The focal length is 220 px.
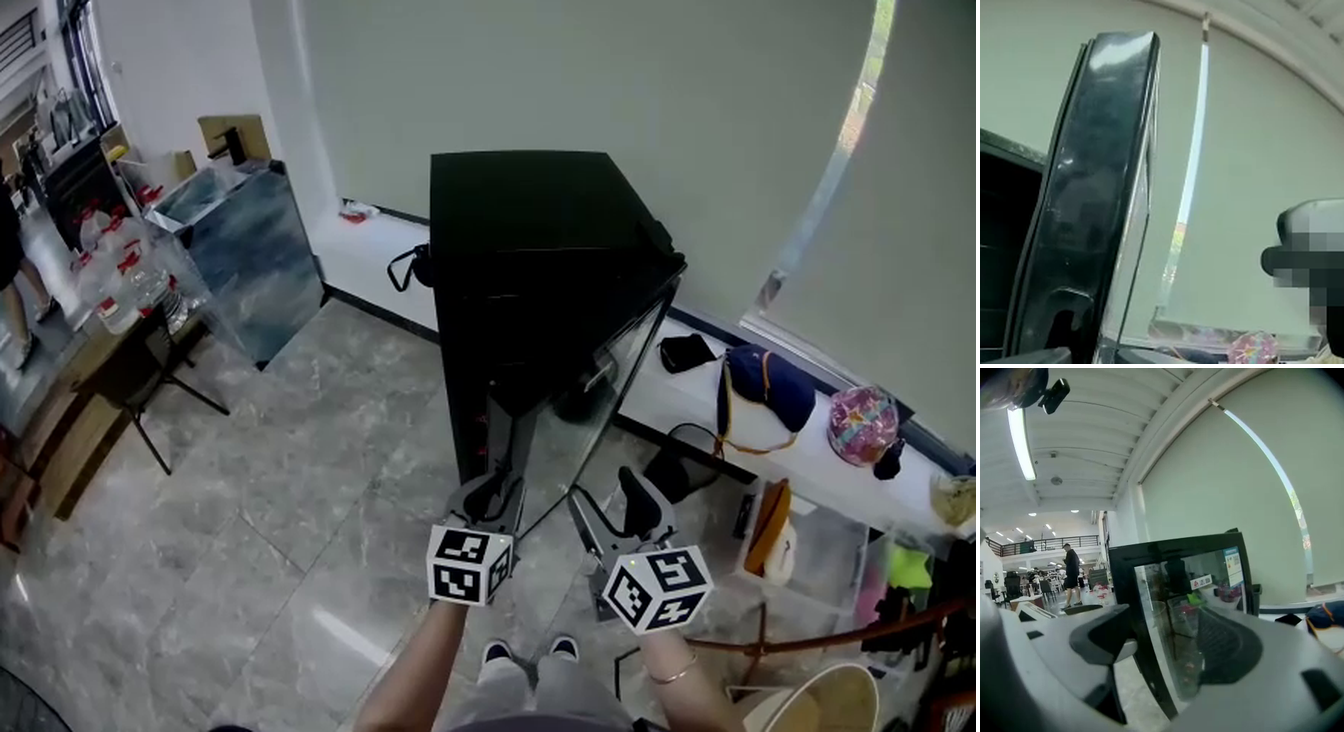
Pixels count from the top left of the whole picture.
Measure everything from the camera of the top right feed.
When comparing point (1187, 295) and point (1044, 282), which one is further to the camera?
point (1187, 295)

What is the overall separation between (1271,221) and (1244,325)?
618mm

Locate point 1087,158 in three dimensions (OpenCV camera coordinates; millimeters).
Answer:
(-36, -13, 106)

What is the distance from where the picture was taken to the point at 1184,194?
1.14 metres

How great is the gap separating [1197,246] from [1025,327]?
3.545 feet

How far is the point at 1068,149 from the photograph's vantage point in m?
0.10

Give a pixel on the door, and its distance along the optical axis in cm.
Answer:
[1097,195], 10.2 cm

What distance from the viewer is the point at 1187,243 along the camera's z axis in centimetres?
108.2

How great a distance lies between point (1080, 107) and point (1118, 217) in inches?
2.46

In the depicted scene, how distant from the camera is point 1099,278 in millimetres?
91

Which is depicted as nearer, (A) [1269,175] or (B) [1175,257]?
(B) [1175,257]

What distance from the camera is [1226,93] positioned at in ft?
4.63

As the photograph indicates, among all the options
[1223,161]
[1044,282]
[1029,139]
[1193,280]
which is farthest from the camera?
[1223,161]

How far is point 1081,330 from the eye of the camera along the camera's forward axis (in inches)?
3.24

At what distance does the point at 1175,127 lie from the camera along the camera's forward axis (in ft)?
3.99

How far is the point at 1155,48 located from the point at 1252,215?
4.141ft

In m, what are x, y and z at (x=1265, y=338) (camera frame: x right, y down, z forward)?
(0.605, 0.769, 0.978)

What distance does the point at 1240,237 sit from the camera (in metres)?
1.20
